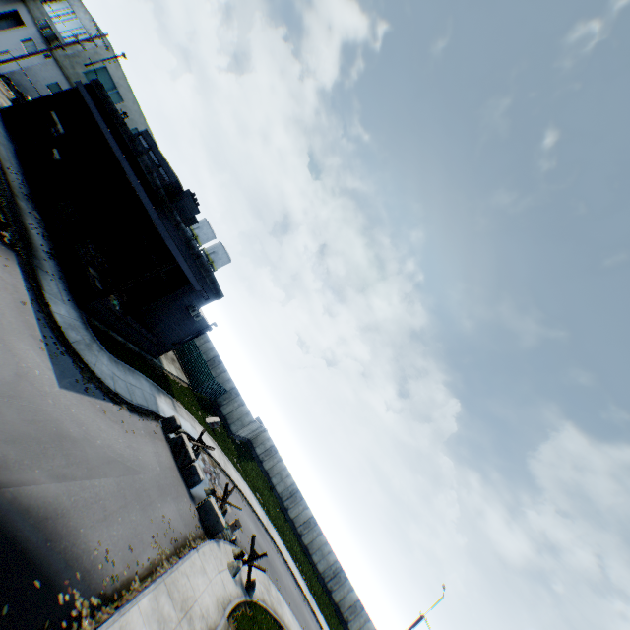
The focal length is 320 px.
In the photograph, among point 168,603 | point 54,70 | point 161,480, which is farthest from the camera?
point 54,70

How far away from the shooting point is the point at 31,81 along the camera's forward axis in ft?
96.7

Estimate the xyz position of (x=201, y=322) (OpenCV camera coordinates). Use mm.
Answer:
(-9723, 631, 26938)

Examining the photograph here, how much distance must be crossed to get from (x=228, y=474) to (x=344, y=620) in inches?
1175

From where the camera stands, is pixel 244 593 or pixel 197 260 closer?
pixel 244 593

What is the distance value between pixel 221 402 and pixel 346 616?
3173 cm

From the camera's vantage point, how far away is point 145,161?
21.5 metres

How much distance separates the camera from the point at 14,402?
926 centimetres

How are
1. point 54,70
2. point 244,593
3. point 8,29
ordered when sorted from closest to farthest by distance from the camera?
point 244,593, point 54,70, point 8,29

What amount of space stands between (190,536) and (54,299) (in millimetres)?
12868

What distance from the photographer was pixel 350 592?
4112 centimetres

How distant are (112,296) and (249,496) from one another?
22.2 m

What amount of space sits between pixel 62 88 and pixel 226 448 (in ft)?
130

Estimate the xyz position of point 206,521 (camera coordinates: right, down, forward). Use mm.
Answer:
(-5957, 11293, 17250)

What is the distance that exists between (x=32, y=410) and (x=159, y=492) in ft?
23.8

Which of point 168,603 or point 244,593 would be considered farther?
point 244,593

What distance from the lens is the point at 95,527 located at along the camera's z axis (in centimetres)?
959

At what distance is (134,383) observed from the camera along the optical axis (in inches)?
722

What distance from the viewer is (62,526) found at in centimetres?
847

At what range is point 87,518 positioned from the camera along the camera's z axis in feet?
31.0

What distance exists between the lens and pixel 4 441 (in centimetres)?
821

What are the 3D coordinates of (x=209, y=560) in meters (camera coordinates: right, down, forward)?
(-5.03, 11.66, 14.96)
